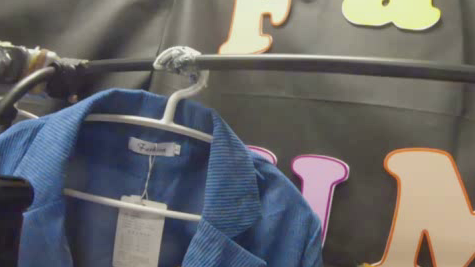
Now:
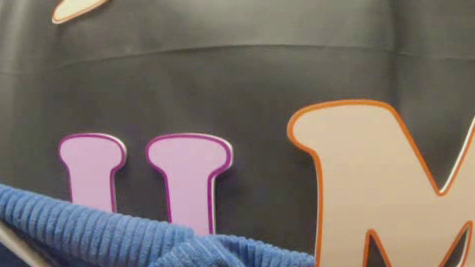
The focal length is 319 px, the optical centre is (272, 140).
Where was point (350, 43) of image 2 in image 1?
[431, 108]
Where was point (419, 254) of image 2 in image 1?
[453, 252]
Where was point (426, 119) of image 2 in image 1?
[473, 163]
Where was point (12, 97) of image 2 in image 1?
hidden
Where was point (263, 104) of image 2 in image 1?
[370, 142]
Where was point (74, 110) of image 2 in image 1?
[238, 127]
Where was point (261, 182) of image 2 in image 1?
[363, 191]
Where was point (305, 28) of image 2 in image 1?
[404, 94]
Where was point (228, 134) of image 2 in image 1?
[347, 159]
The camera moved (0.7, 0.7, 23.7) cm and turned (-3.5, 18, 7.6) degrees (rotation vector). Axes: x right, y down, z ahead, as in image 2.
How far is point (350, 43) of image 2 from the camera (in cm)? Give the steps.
In image 1: (431, 108)
Lens distortion: too large to triangulate
Depth: about 38.6 cm
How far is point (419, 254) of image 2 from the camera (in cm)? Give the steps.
In image 1: (453, 252)
Lens distortion: too large to triangulate
Depth: about 33.7 cm
